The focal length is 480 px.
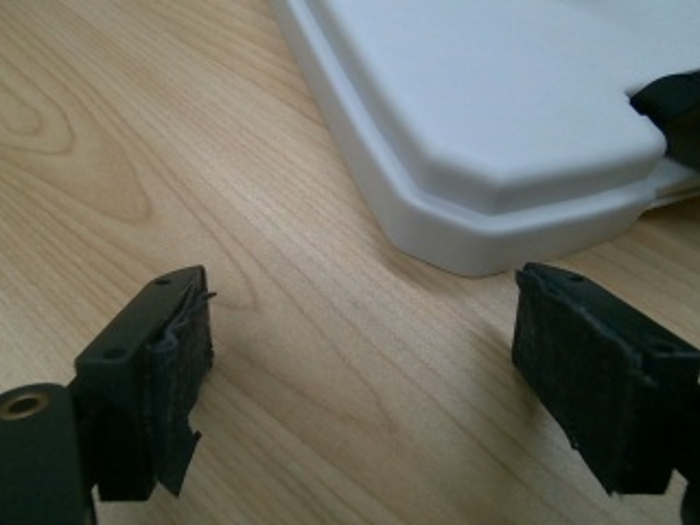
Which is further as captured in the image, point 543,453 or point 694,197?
point 694,197

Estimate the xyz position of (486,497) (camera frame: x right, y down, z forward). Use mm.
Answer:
(26, 45, 92)

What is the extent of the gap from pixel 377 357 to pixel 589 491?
0.048 metres

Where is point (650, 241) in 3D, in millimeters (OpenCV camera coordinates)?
(77, -5, 126)

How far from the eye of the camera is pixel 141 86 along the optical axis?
145 millimetres

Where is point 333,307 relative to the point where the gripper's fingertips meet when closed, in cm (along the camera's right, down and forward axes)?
(-0.6, 0.2, -0.2)

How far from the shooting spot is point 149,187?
12.5 centimetres

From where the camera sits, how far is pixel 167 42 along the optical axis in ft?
0.513

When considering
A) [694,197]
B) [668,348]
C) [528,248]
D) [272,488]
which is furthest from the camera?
[694,197]

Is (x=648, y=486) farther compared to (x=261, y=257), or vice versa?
(x=261, y=257)

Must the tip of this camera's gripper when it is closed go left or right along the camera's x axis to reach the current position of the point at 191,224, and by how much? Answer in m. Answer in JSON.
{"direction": "left", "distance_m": 0.043}

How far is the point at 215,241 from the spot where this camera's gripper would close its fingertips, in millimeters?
39

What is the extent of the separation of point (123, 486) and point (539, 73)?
0.117m

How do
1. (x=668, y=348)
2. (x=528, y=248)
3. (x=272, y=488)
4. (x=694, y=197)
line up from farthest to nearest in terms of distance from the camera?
(x=694, y=197) > (x=528, y=248) > (x=272, y=488) > (x=668, y=348)

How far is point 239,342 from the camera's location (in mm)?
105

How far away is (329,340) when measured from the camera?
0.350 feet

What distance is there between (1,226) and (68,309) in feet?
0.109

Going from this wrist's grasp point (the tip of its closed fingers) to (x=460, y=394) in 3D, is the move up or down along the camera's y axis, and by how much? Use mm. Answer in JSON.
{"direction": "down", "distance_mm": 20}

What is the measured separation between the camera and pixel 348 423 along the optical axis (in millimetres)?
98

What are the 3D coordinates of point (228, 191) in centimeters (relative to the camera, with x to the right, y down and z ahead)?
(-3.3, -1.9, 12.6)

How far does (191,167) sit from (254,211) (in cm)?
2.4

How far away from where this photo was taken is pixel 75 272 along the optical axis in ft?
0.363

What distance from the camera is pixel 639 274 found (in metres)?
0.120

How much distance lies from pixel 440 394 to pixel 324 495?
0.031m

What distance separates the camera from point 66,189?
4.85 inches

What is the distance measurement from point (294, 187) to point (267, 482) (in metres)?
0.073
